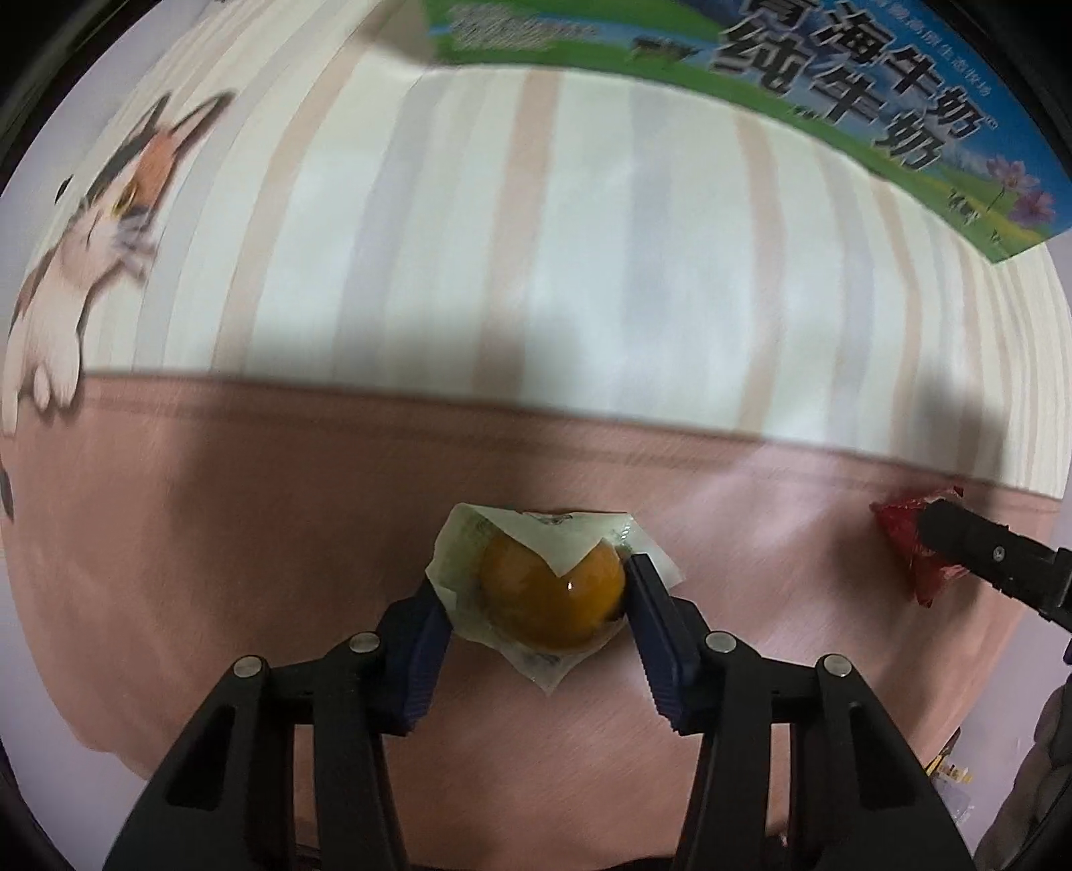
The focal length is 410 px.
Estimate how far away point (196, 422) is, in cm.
11.0
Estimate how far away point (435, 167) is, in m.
0.109
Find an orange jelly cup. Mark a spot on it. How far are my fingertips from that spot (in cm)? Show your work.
Where the fingertips would meet: pixel (535, 564), depth ≈ 13.1 cm
Orange jelly cup: pixel (550, 595), depth ≈ 9.4 cm
Ahead = object depth - fingertip depth = 9.4 - 13.1 = -3.7 cm
Right of the fingertips ≈ 0.4 cm
Down from the fingertips ≈ -0.2 cm
Distance = √(ahead² + right² + down²) = √((-3.7)² + 0.4² + (-0.2)²) = 3.7 cm
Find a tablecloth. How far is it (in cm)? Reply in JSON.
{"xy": [267, 536], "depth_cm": 11.5}
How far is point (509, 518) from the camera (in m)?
0.105
